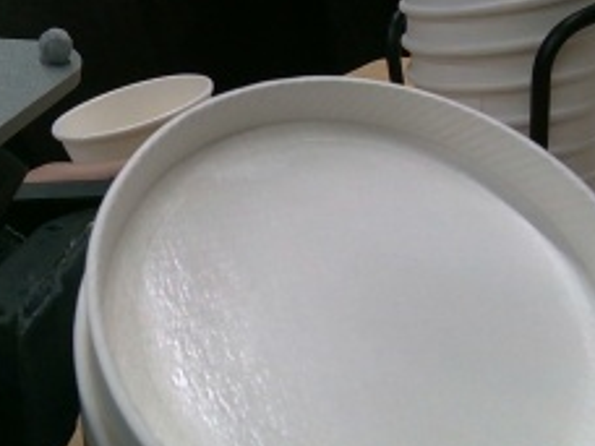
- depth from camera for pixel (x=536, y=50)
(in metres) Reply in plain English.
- Its depth is about 0.209 m.
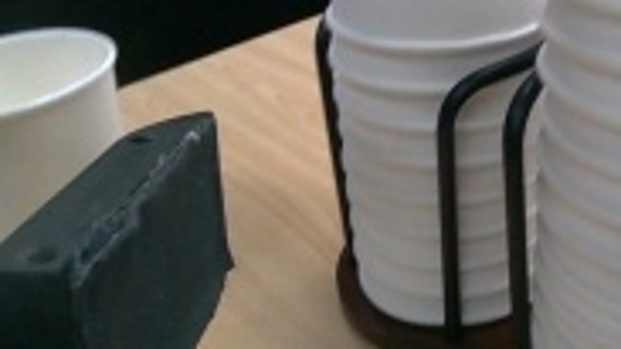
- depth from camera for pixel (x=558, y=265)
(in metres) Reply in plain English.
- Its depth is about 0.208 m.
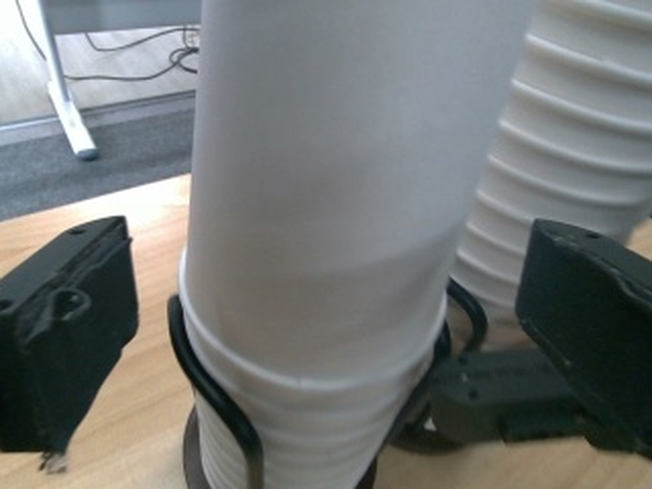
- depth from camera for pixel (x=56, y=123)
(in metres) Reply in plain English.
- Its depth is about 1.455 m.
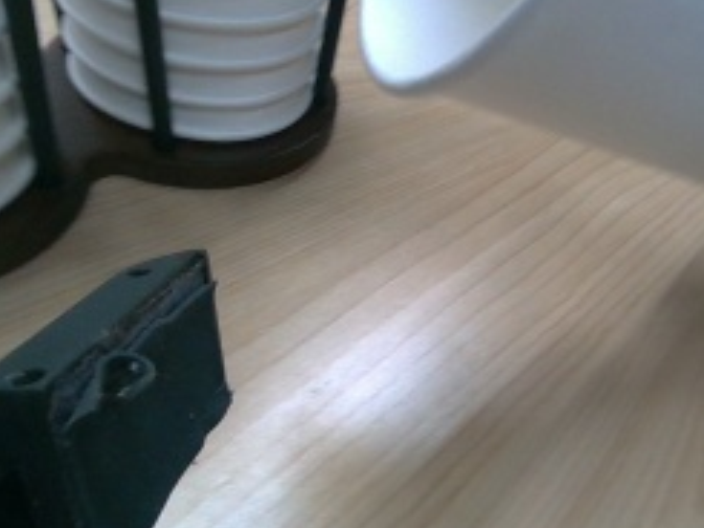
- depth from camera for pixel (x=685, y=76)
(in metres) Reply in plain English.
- Its depth is about 0.084 m.
